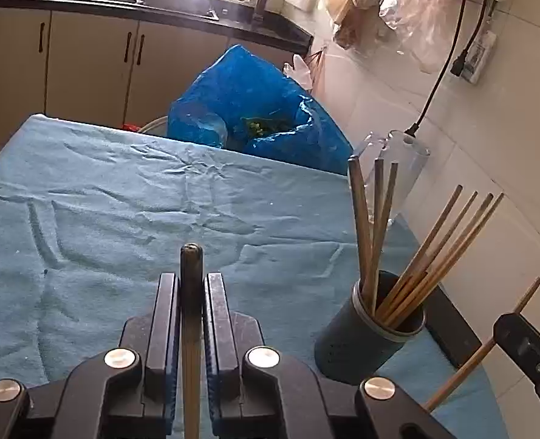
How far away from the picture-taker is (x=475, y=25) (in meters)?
0.63

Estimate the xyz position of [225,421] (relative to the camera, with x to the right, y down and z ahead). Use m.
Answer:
(-0.007, 0.043, 0.071)

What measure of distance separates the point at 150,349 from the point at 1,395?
0.125 feet

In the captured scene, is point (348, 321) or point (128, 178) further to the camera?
point (128, 178)

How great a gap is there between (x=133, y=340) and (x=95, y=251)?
331mm

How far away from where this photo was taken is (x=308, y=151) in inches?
30.51

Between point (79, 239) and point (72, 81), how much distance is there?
49.85 inches

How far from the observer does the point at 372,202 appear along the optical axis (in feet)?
2.10

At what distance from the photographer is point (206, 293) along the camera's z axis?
112 mm

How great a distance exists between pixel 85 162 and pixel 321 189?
1.327 ft

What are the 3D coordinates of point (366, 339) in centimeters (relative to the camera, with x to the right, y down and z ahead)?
(9.2, 10.9, 32.4)

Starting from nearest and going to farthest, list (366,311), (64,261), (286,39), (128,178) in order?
(366,311)
(64,261)
(128,178)
(286,39)

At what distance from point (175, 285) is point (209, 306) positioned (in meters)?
0.02

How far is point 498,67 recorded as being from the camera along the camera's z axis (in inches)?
23.25

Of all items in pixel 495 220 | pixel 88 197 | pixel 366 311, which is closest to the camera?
pixel 366 311

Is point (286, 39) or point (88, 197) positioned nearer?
point (88, 197)

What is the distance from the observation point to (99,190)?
1.509ft

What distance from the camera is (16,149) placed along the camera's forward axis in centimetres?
45.2

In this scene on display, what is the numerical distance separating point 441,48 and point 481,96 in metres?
0.15

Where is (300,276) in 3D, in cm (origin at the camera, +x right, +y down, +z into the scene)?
(4.1, 7.3, 47.3)

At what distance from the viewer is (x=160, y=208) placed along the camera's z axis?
0.48 meters

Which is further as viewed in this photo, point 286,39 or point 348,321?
point 286,39

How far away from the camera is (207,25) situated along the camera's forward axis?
132.6 centimetres
